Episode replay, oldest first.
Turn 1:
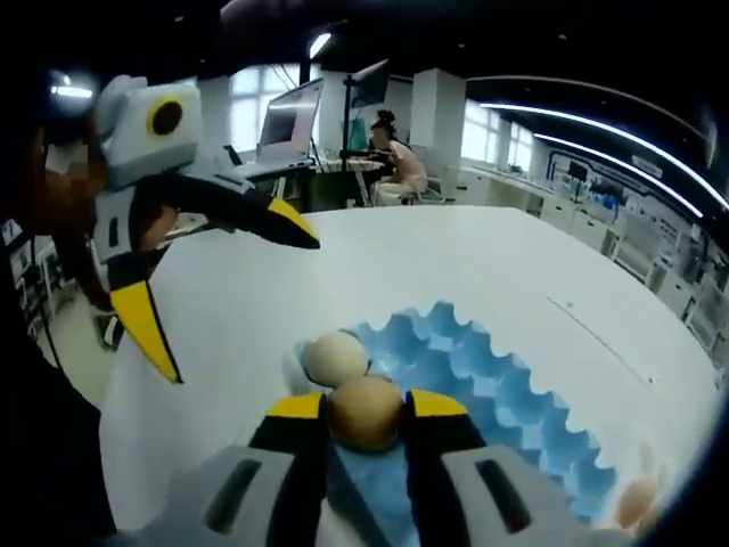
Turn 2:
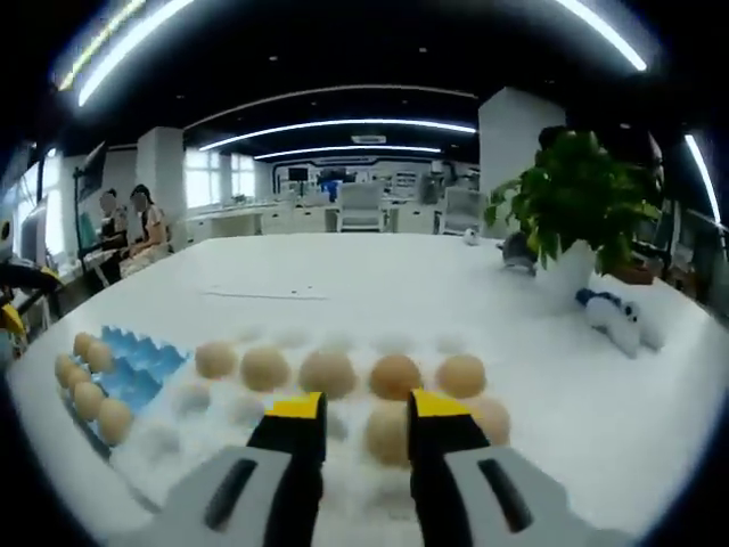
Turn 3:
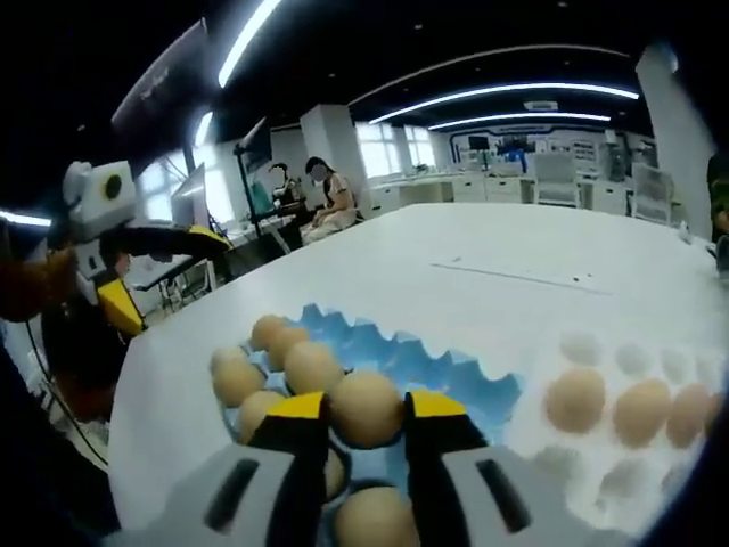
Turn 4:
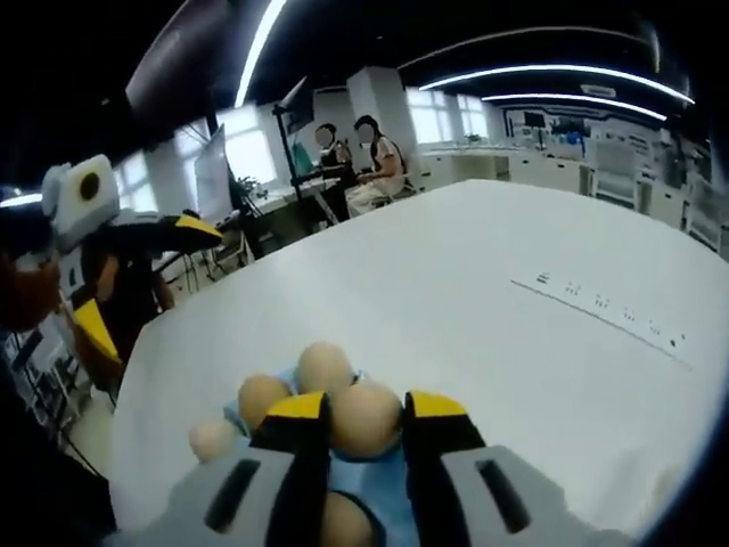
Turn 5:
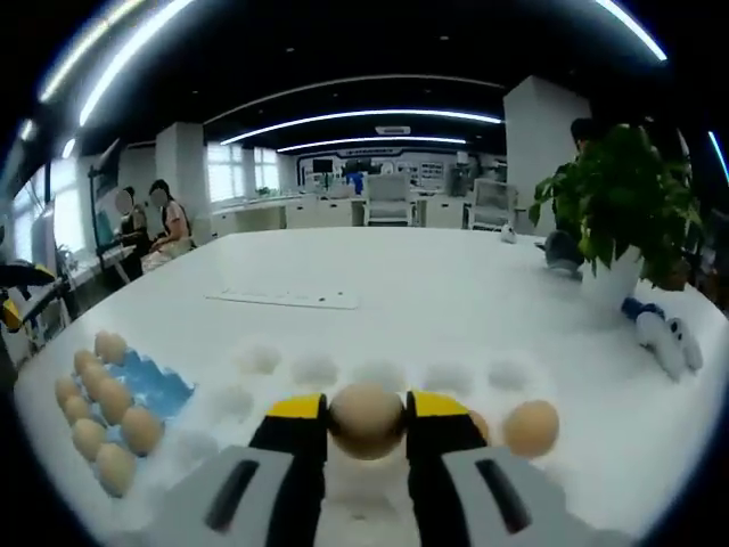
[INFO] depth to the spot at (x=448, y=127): 195.9 in
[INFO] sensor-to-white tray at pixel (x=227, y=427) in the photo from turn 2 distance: 4.7 in
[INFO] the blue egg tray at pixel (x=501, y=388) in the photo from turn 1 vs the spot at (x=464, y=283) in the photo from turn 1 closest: The blue egg tray at pixel (x=501, y=388) in the photo from turn 1
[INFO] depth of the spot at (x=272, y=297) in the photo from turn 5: 14.7 in
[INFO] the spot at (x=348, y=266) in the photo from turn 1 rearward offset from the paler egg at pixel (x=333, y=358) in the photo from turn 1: 7.5 in
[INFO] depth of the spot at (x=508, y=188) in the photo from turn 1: 103.9 in
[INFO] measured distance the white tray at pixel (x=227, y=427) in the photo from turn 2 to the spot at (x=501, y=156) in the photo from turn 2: 136.1 in
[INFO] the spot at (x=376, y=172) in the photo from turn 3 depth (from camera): 200.7 in
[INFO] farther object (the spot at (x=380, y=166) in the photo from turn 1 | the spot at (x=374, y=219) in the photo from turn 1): The spot at (x=380, y=166) in the photo from turn 1
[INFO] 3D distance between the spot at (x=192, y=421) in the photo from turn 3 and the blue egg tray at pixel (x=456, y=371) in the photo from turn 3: 9.7 in
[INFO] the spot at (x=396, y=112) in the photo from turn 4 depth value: 134.3 in
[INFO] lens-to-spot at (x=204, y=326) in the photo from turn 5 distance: 11.4 in
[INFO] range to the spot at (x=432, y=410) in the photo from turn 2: 3.2 in
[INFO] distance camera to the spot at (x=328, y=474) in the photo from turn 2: 3.9 in
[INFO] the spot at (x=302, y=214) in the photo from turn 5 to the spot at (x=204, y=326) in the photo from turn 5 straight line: 94.8 in
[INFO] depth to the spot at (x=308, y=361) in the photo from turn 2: 6.8 in
